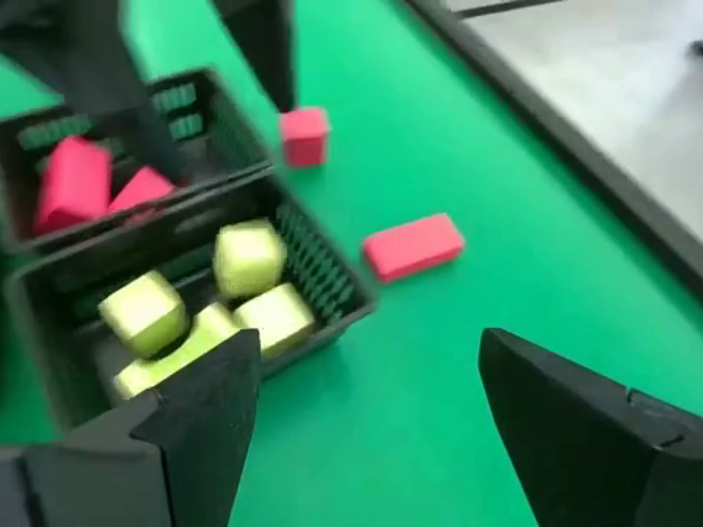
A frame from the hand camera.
the red cube target offset from the fingertips: 28mm to the left / 27mm up / 256mm forward
